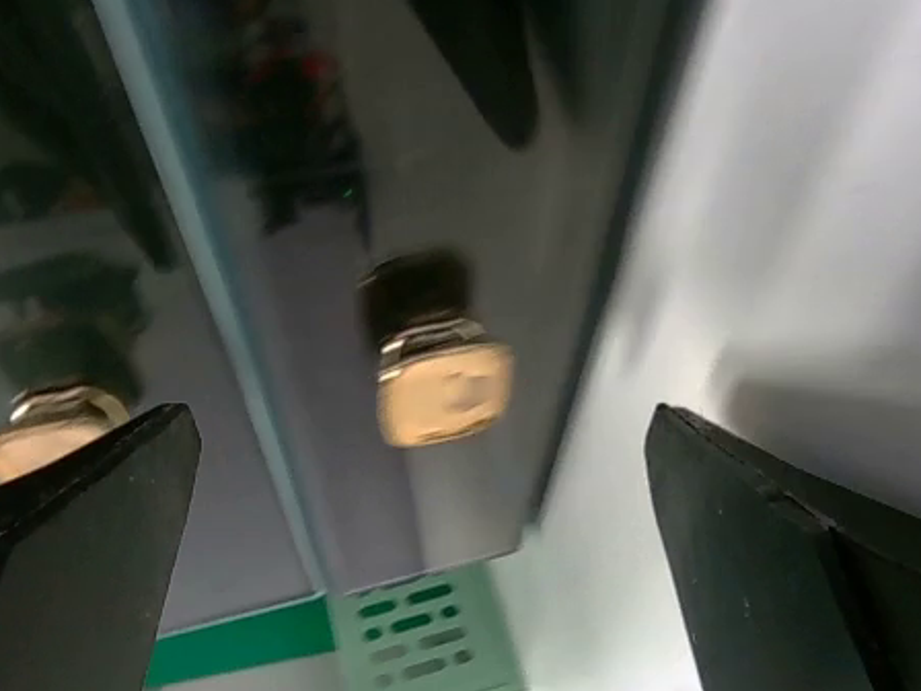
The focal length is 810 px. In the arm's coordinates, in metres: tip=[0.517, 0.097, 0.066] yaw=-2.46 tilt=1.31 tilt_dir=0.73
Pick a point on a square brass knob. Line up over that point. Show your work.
Square brass knob: pixel (445, 385)
Spot straight below the gripper: (708, 354)
Gap right in the picture ~ -0.016 m
Gap up in the picture ~ -0.014 m
Picture right, in the arm's axes = (cos(yaw), sin(yaw)) = (cos(-2.46), sin(-2.46)) = (-0.777, -0.630)
Picture up, in the arm's axes = (-sin(yaw), cos(yaw)) = (0.630, -0.777)
Move = gap right * picture right + gap up * picture up = -0.016 * (-0.777, -0.630) + (-0.014) * (0.630, -0.777) = (0.004, 0.021) m
Target = tip + move = (0.517, 0.097) + (0.004, 0.021) = (0.521, 0.118) m
Length of the move = sqrt(0.004**2 + 0.021**2) = 0.021 m
Lined up already (within 0.02 m)? 0.021 >= 0.02, so no
